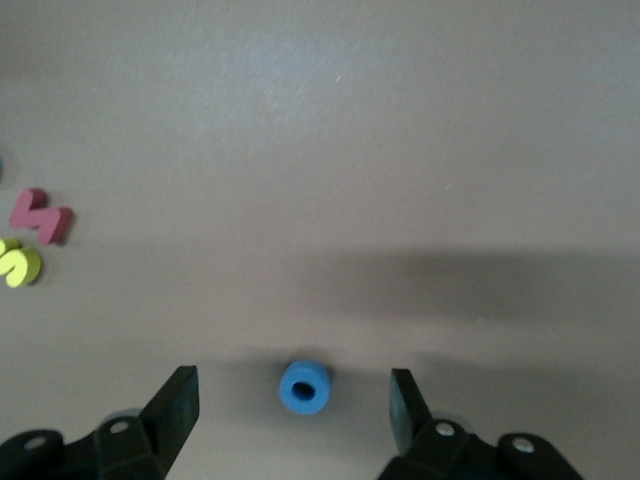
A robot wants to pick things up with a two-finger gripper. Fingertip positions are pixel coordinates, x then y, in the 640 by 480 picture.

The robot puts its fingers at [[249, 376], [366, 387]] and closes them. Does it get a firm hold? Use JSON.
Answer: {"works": true}

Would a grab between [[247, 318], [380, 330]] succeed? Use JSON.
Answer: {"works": false, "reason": "misses"}

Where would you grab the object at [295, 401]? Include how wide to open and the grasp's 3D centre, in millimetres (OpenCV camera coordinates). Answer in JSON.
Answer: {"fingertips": [[263, 367], [350, 399]], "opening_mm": 46, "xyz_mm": [-8, 71, 194]}

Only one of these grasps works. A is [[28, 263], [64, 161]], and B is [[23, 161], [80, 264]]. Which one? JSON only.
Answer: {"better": "B", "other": "blocked"}

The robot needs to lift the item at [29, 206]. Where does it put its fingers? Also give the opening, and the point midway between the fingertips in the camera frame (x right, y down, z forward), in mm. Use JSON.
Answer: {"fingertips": [[8, 192], [85, 239]], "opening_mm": 48, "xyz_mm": [-143, -13, 199]}

